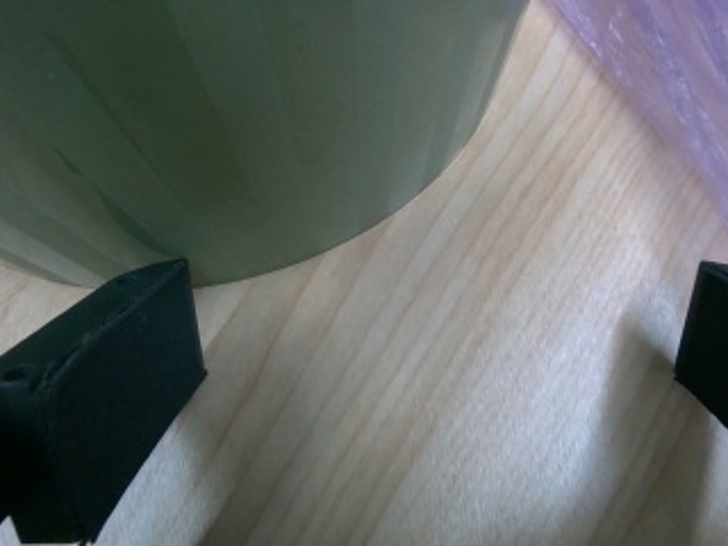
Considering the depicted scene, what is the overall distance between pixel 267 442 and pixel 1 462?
44 mm

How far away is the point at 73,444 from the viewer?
0.193 feet

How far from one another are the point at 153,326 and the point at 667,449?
0.092 meters

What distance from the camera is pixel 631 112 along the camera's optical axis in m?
0.119

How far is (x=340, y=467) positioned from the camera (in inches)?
3.56

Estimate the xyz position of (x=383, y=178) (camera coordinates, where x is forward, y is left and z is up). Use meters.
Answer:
(0.095, -0.004, 0.018)

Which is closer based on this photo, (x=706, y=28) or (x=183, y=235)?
(x=183, y=235)

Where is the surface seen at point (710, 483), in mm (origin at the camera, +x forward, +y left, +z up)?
(85, -63, -38)

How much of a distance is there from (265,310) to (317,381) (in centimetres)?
1.9

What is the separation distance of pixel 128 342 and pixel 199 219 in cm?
2.0

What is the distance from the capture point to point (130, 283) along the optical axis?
3.02 inches

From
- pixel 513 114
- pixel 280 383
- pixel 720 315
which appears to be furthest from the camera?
pixel 513 114

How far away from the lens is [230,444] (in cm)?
9.3

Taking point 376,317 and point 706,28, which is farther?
point 706,28

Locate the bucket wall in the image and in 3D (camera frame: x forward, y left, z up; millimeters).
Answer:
(212, 112), at (63, 19, 20)

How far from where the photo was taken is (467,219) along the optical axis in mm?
109

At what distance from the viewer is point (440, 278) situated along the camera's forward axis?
104 mm

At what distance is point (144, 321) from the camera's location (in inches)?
2.83
